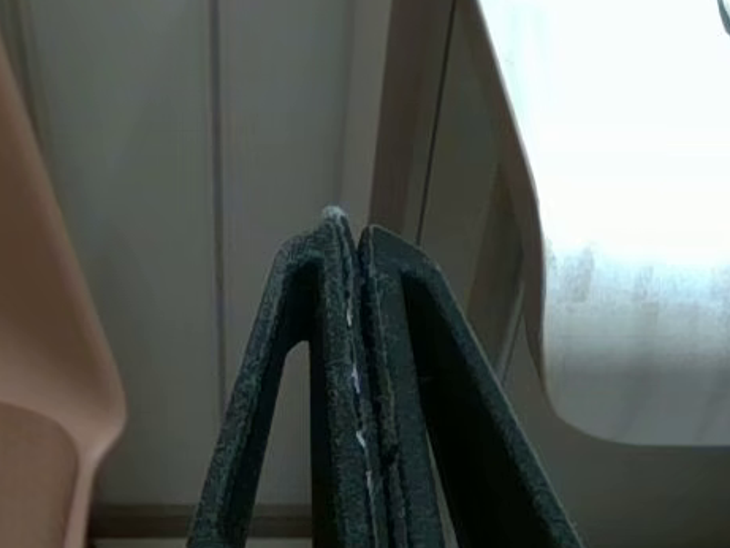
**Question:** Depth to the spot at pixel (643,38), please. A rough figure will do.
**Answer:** 33 centimetres

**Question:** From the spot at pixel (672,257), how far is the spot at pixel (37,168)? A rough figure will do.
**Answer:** 36 centimetres

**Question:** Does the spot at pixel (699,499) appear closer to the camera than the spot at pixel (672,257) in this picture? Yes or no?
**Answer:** no

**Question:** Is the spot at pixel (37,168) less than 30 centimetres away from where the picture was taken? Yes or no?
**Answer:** no

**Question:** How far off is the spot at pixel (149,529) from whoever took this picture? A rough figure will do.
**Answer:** 102 centimetres

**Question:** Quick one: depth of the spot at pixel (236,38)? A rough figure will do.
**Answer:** 65 centimetres

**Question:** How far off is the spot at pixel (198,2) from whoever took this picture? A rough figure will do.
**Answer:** 63 centimetres

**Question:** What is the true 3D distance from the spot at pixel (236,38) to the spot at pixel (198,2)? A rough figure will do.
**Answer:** 3 centimetres

